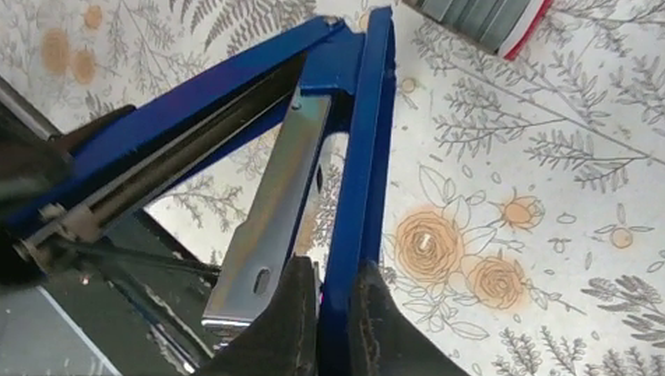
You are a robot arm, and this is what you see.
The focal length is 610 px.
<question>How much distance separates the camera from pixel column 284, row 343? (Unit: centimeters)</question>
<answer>8.8</answer>
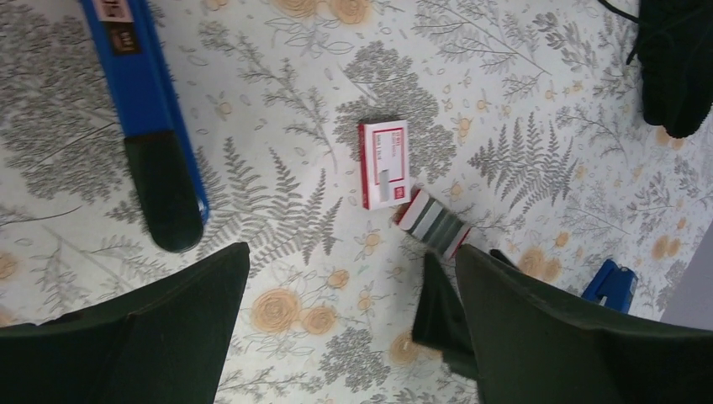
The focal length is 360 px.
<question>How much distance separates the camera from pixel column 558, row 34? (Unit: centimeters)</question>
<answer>34.4</answer>
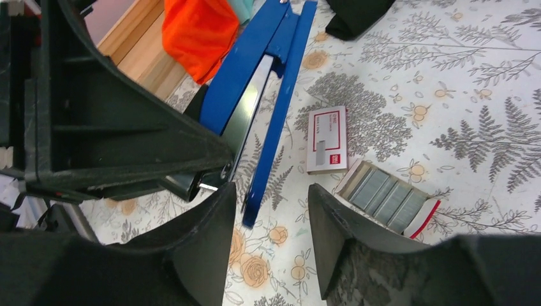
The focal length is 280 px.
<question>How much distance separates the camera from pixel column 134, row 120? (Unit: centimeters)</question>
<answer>14.0</answer>
